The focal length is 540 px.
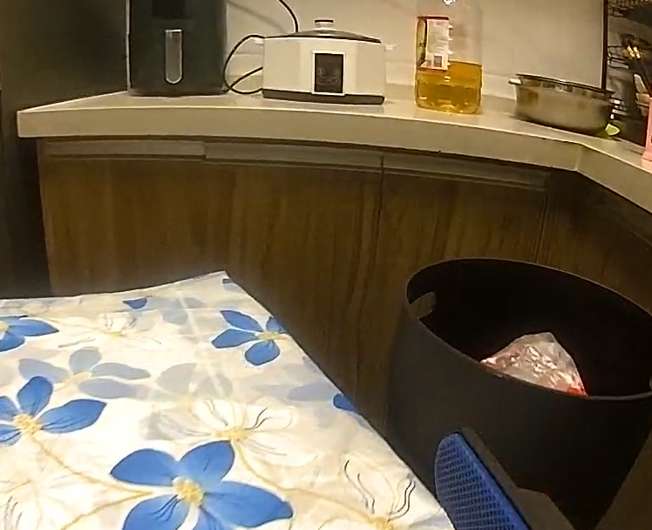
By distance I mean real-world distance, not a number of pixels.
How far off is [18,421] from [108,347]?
0.14 metres

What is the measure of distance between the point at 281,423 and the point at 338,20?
118.7 centimetres

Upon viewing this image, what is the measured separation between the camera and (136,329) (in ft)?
1.56

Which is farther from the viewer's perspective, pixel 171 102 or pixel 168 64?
pixel 168 64

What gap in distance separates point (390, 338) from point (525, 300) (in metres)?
0.51

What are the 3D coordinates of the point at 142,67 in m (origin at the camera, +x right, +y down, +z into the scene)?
(-0.384, -0.439, 1.074)

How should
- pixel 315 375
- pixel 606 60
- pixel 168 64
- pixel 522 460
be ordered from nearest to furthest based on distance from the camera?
pixel 522 460
pixel 315 375
pixel 168 64
pixel 606 60

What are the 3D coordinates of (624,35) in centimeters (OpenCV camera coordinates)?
(84.8, -61.7, 121.5)

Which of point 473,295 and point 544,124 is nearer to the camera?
point 473,295

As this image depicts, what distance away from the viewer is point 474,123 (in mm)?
869

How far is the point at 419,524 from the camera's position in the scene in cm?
28.4

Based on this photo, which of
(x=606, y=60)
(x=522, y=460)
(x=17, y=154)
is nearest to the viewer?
(x=522, y=460)

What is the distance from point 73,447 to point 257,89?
109.8 cm

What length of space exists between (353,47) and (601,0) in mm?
830

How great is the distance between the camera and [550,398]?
0.912 feet

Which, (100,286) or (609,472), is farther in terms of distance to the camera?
(100,286)

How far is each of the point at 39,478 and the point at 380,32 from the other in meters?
1.31

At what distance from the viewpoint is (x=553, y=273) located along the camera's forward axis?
47.1cm

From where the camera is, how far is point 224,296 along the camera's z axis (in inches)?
22.32

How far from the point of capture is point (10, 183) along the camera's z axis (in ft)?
2.70

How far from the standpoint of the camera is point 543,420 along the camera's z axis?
0.28 m

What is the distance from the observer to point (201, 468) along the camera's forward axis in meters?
0.30

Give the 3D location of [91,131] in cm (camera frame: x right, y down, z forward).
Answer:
(-38.9, -23.4, 83.5)
